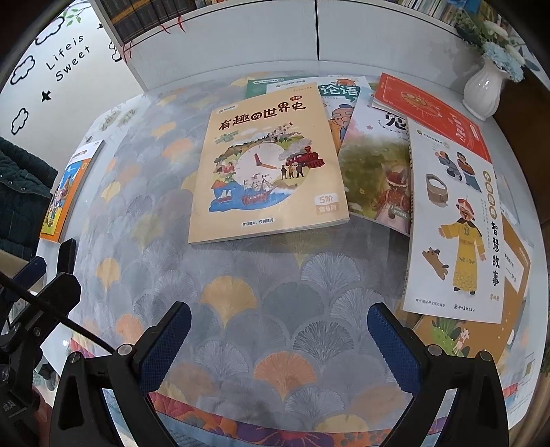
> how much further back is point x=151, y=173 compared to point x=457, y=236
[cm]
About 11.0cm.
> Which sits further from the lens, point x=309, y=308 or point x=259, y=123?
Point x=259, y=123.
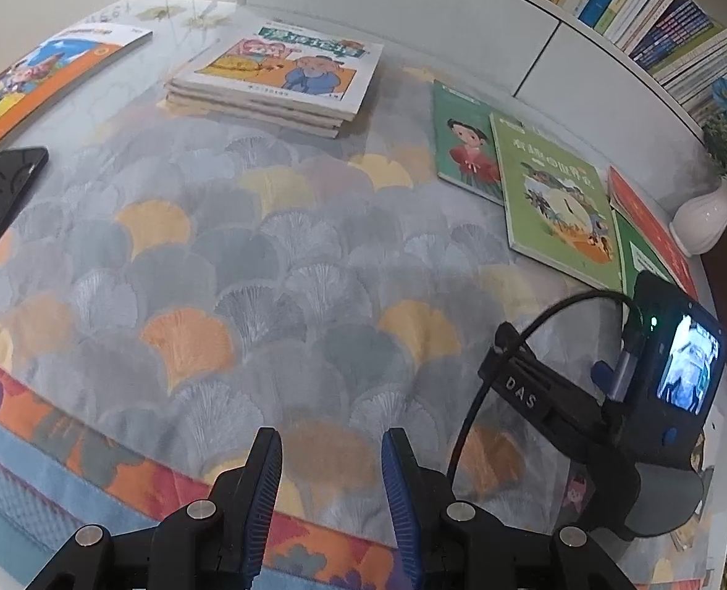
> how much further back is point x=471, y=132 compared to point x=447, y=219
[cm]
About 8.6cm.
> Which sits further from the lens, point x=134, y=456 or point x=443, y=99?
Point x=443, y=99.
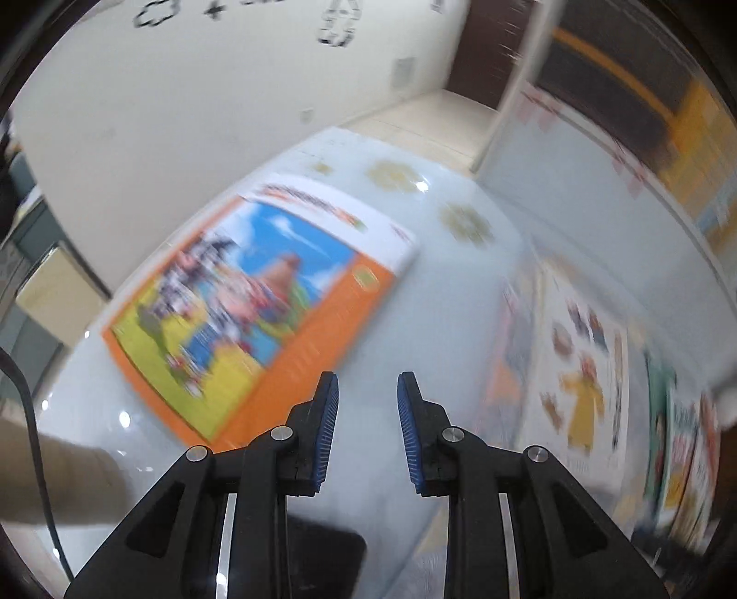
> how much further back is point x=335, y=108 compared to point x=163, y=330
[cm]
About 130.6cm.
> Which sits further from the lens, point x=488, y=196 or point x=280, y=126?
Point x=280, y=126.
